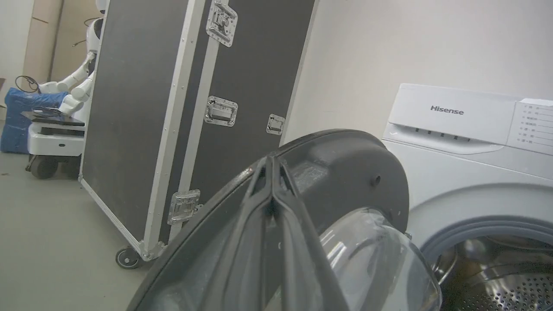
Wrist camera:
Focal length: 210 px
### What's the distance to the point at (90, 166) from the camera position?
107.6 centimetres

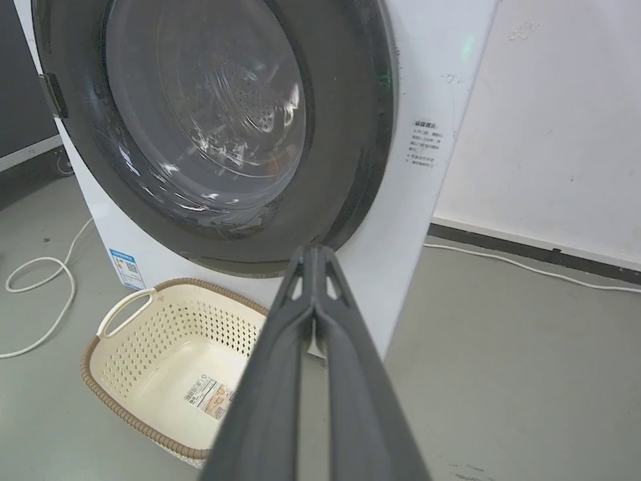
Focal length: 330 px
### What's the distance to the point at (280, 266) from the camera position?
45.1 centimetres

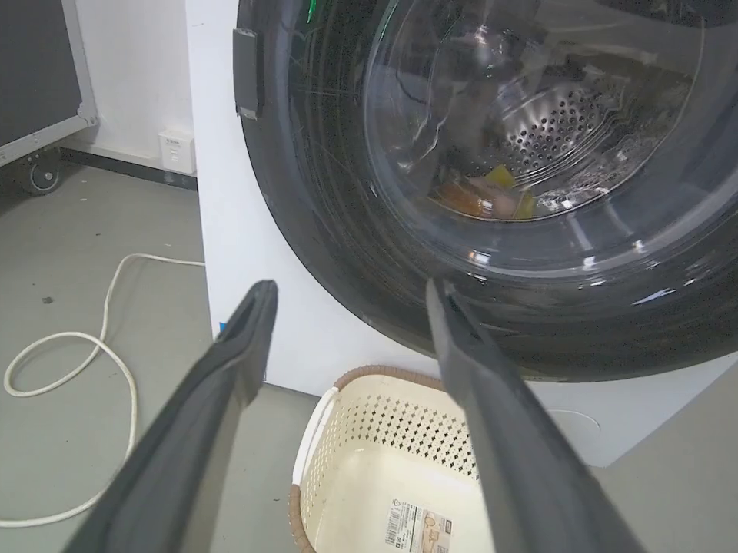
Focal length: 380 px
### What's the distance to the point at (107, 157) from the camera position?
102.0 centimetres

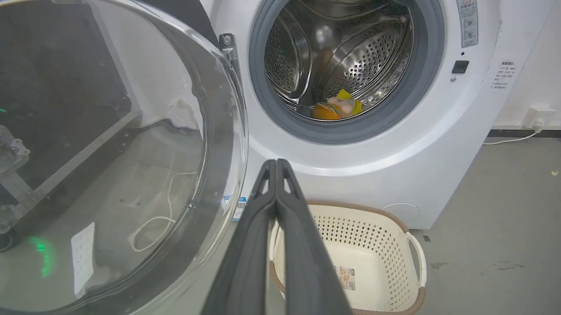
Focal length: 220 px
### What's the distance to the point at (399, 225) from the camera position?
49.0 centimetres

